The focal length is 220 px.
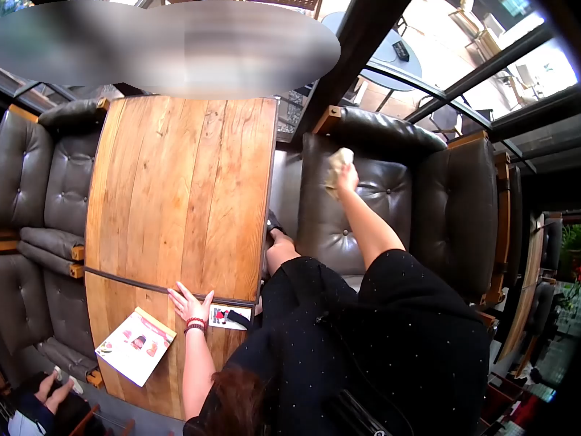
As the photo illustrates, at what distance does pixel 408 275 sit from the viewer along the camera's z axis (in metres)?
0.245

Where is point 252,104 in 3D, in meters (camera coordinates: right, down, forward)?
(-0.106, -0.341, 0.603)

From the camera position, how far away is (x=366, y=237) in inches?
16.98

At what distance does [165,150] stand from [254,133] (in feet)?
0.888

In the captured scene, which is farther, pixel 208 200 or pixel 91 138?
pixel 91 138

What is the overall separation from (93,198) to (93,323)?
0.463 m

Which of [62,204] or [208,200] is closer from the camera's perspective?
[208,200]

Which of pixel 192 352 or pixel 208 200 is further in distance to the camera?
pixel 208 200

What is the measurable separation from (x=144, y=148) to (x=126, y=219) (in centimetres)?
22.6

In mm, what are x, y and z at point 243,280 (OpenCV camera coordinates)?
(-126, 174, 592)

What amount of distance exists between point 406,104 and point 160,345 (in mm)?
2332

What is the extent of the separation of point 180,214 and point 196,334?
1.070 ft

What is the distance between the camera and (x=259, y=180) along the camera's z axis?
605 millimetres

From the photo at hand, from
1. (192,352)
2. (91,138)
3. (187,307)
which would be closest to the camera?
(192,352)

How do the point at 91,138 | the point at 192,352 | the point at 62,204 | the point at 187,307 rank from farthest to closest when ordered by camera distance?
the point at 91,138 → the point at 62,204 → the point at 187,307 → the point at 192,352

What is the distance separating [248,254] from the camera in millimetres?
596

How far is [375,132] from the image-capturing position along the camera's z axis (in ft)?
2.583

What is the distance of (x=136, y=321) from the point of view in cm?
49.0

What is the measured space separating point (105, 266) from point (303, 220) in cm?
75.3

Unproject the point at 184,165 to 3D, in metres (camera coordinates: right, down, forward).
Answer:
(-0.296, -0.150, 0.570)

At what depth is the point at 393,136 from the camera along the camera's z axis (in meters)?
0.806

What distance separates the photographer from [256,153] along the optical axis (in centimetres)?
60.6

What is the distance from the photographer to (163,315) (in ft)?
1.814
